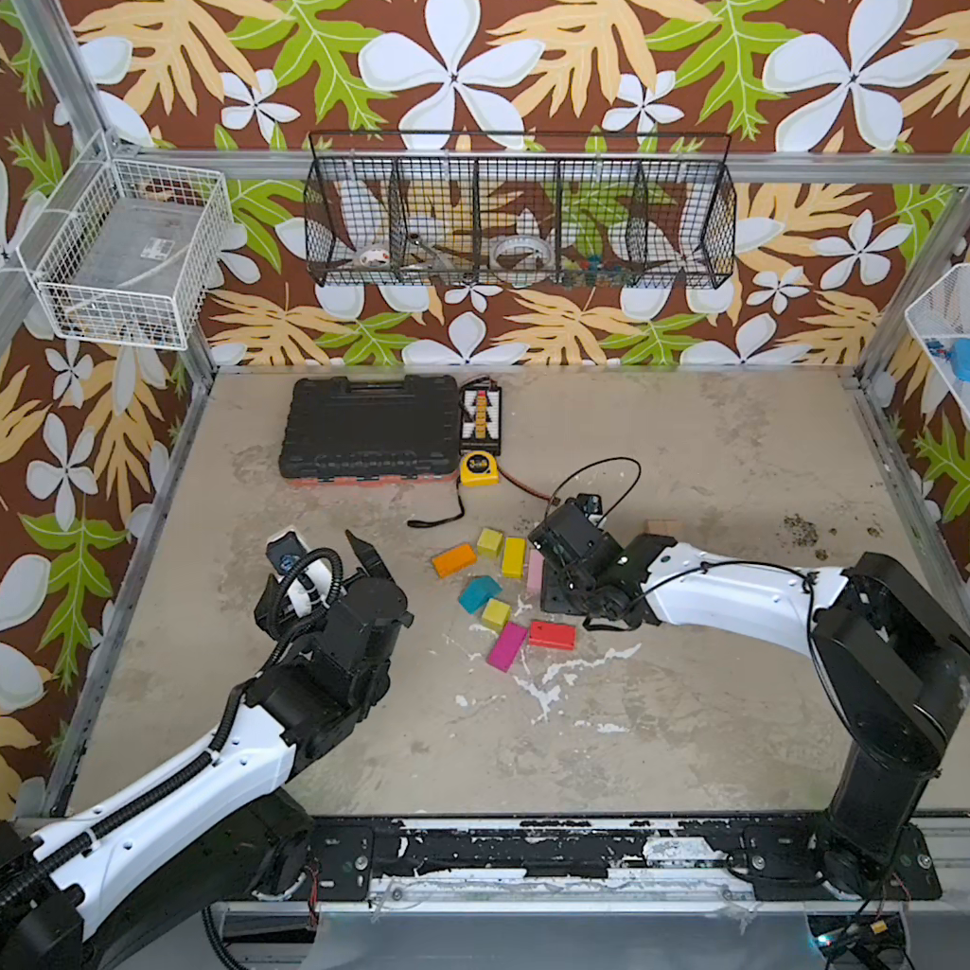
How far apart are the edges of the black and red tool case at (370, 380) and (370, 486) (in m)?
0.197
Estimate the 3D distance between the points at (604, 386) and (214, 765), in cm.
86.9
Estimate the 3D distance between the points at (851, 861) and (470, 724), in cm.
42.1
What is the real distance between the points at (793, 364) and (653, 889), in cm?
89.3
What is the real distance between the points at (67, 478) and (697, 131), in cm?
93.3
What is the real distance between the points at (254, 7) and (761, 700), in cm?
103.6
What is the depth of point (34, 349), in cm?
81.0
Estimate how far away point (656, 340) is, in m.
1.219
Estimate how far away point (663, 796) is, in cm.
80.6
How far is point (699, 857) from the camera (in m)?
0.764
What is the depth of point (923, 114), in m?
0.912
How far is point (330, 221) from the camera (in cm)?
99.2
